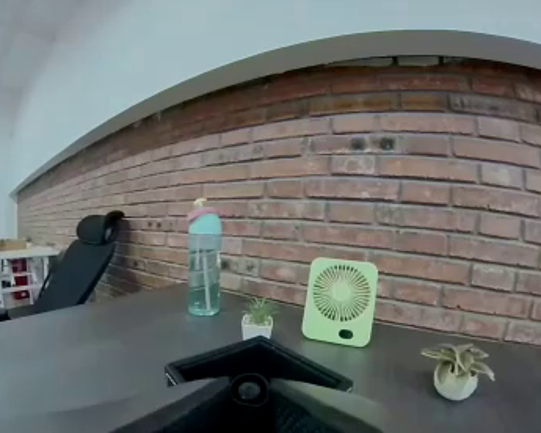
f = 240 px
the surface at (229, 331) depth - 44 cm
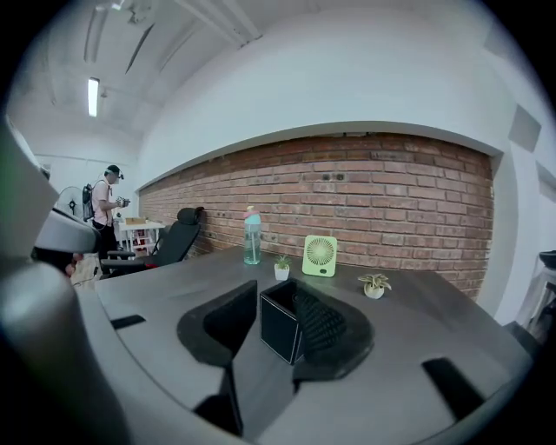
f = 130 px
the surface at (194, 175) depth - 119 cm
